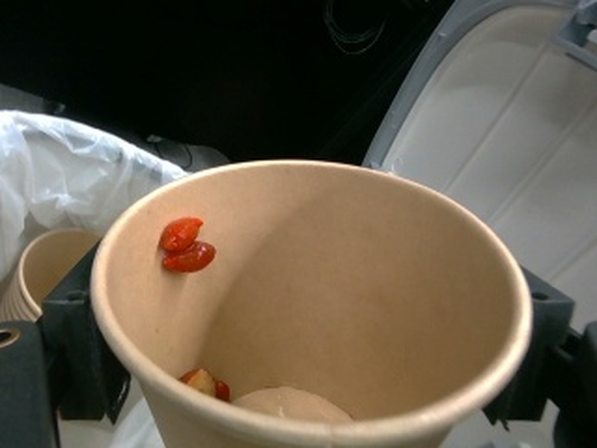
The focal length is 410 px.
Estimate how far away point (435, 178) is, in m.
0.194
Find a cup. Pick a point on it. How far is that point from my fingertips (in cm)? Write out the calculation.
Where the fingertips would meet: at (282, 247), depth ≈ 11.2 cm
Cup: at (355, 305), depth ≈ 12.0 cm
Ahead = object depth - fingertip depth = 12.0 - 11.2 = 0.8 cm
Right of the fingertips ≈ 2.2 cm
Down from the fingertips ≈ 1.7 cm
Distance = √(ahead² + right² + down²) = √(0.8² + 2.2² + 1.7²) = 2.9 cm
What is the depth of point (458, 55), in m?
0.191
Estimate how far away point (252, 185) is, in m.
0.111
